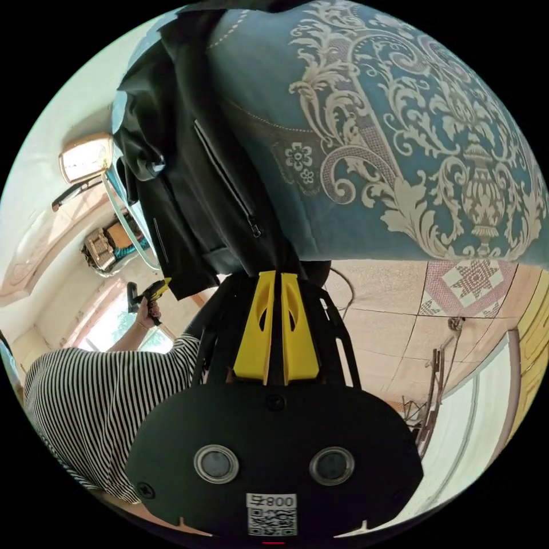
How much distance separates the camera from the surface at column 353, row 234? 18.6 centimeters
Quick sanity check: the surface at column 397, row 207 more than 10 centimeters out from the camera? yes
The surface at column 408, row 189 — depth? 11.8 centimeters
What distance separates the surface at column 409, row 222 from the surface at column 353, row 234? 7.2 centimeters
Tell me: the surface at column 377, row 198 or the surface at column 400, row 165, which is nearer the camera? the surface at column 400, row 165
I'm checking: the surface at column 409, row 222 further than 7 centimeters from the camera? yes
Next, the distance between the surface at column 408, row 189 and the surface at column 377, row 198. 3.8 centimeters
How far away does the surface at column 385, row 227 sit from the point where this was shot? 15.8 centimeters
